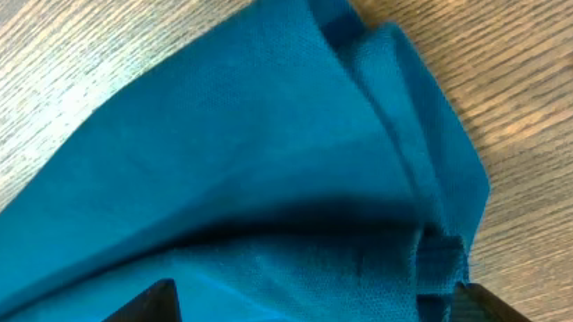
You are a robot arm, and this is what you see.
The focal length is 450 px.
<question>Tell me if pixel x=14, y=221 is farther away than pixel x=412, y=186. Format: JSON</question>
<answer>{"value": true}</answer>
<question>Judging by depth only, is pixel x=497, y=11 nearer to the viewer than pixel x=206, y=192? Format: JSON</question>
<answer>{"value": true}</answer>
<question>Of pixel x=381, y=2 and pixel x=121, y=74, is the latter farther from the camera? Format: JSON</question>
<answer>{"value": true}</answer>
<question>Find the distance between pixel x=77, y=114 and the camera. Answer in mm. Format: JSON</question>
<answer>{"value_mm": 209}</answer>
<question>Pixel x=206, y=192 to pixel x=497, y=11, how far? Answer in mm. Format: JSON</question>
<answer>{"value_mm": 123}</answer>
